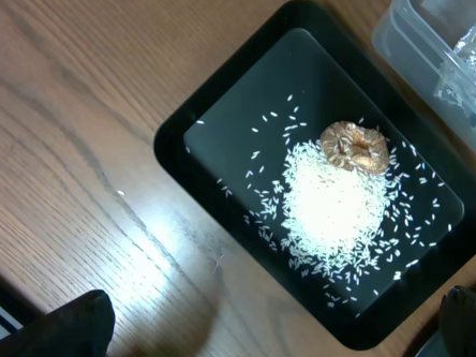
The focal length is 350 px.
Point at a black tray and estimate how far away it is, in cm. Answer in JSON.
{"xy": [300, 67], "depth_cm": 32.1}
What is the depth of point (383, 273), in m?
0.345
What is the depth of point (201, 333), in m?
0.348
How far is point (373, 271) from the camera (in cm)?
34.5
